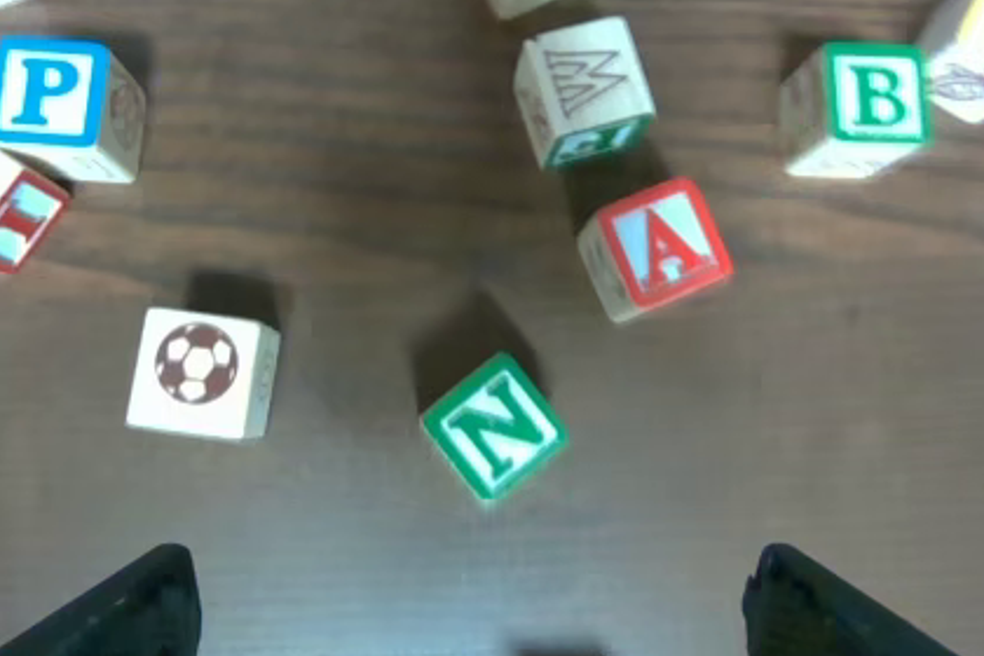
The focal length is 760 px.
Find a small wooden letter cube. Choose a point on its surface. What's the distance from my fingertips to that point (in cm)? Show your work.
Where the fingertips would meet: at (459, 591), depth ≈ 9.5 cm
Small wooden letter cube: at (209, 354), depth ≈ 19.6 cm
Forward = object depth − fingertip depth = 19.6 − 9.5 = 10.1 cm
Right of the fingertips ≈ -6.5 cm
Down from the fingertips ≈ -2.5 cm
Total distance = √(forward² + right² + down²) = √(10.1² + (-6.5)² + (-2.5)²) = 12.3 cm
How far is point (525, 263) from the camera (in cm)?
23.5
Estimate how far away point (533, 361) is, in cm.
23.1
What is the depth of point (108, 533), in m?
0.217
